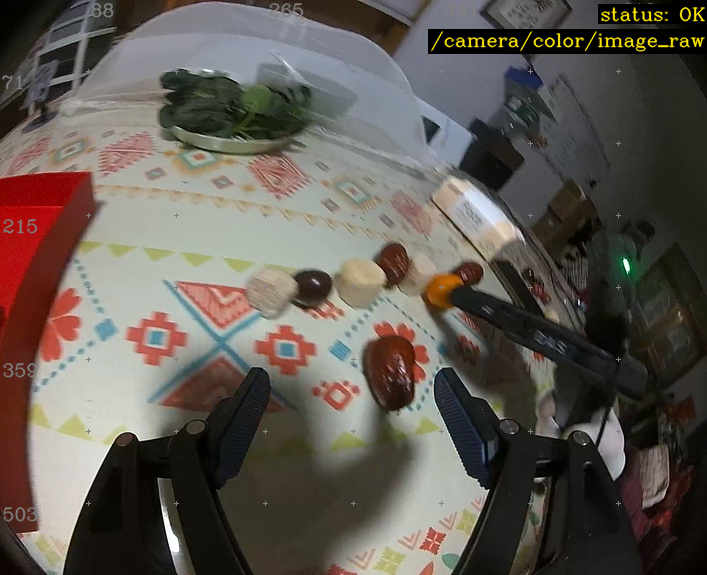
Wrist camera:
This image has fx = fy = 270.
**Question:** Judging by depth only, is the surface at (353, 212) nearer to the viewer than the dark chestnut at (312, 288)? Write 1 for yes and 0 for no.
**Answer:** 0

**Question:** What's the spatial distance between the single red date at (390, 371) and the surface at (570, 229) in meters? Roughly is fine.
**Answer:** About 2.97 m

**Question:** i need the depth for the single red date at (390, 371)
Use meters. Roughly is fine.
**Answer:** About 0.15 m

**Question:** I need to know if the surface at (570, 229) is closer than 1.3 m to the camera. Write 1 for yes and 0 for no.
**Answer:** 0

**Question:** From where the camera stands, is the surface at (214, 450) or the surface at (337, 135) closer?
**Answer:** The surface at (214, 450)

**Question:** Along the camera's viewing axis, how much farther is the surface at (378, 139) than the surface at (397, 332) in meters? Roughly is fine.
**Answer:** About 0.19 m

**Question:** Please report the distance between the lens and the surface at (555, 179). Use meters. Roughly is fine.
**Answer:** About 1.79 m

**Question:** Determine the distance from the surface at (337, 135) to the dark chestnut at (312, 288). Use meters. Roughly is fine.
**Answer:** About 0.34 m

